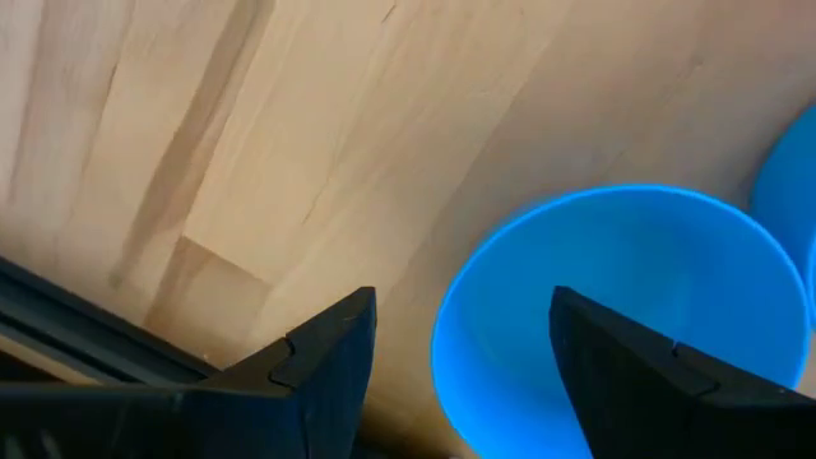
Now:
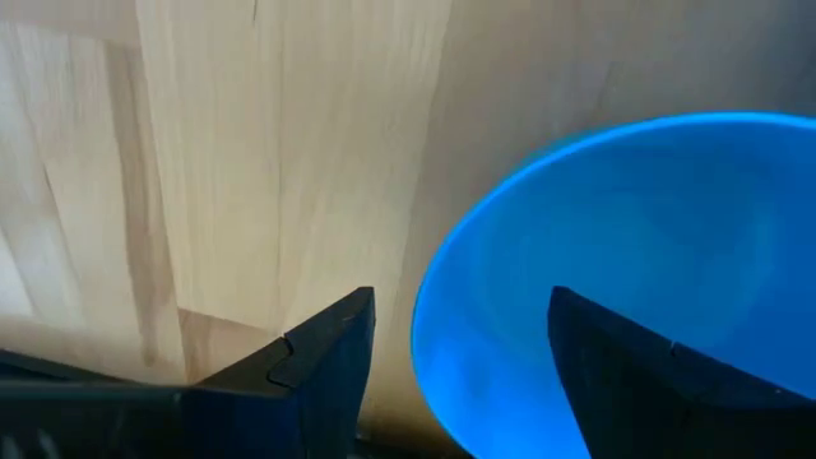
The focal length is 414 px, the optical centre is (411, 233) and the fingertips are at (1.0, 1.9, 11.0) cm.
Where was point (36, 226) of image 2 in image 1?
[70, 108]
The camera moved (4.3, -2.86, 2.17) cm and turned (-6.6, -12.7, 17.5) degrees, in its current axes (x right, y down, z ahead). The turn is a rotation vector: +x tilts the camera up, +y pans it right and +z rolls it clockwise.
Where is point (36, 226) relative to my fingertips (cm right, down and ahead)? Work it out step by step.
In image 1: (70, 108)
Lens distortion: small
Corrected for the turn = (70, 108) rotated by (6.6, 12.7, -17.5) degrees = (171, 161)
Parallax in x = 171 - 36 = 135 px
Pixels from centre = 171 - 411 = -240 px
Depth = (focal length × move right - pixels from centre × move ahead) / parallax = (414 × 4.3 - (-240) × 2.17) / 135 = (1780.2 - (-520.8)) / 135 = 2301 / 135 = 17.0 cm
Right of the camera ≈ -15.6 cm
Down from the camera ≈ -0.3 cm
From the fingertips = (right, down, depth) - fingertips = (-15.6, -0.3, 17.0) - (1.0, 1.9, 11.0) = (-16.6, -2.2, 6.0) cm
Between the fingers? no
